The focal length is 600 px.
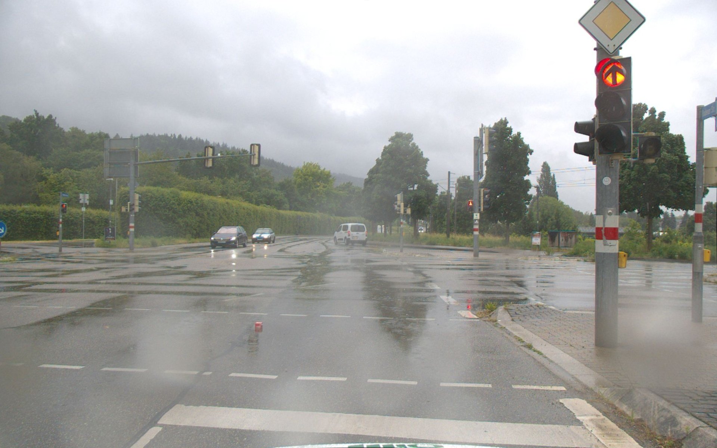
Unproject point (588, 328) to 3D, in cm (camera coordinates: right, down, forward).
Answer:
(325, 150, 876)

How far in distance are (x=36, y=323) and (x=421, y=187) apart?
47.8 m

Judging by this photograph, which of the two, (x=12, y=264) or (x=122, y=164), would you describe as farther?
(x=122, y=164)

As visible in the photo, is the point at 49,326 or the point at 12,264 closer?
the point at 49,326

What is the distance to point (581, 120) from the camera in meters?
7.86

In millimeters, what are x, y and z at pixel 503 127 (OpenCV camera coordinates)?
(10312, -6532, 44688)

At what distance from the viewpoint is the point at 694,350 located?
290 inches

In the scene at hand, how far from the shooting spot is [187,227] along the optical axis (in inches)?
2022

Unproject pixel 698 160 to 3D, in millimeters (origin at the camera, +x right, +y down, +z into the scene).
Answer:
(21099, -3599, 38045)

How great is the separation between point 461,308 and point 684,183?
3255cm

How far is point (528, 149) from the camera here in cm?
4449

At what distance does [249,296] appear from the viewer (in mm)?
12473

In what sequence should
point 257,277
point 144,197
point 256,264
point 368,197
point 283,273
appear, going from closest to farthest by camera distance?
point 257,277, point 283,273, point 256,264, point 144,197, point 368,197

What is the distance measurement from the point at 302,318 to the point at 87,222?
50.8 meters

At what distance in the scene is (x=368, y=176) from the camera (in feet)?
211

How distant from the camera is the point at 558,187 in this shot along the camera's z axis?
7823mm

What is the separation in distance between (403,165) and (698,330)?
152ft

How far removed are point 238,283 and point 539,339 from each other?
30.2ft

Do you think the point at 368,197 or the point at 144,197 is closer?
the point at 144,197

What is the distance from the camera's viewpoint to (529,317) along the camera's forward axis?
968 cm

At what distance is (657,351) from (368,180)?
2260 inches

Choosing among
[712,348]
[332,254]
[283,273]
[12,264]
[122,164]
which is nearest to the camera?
[712,348]

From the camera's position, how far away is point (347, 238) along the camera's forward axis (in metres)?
50.6
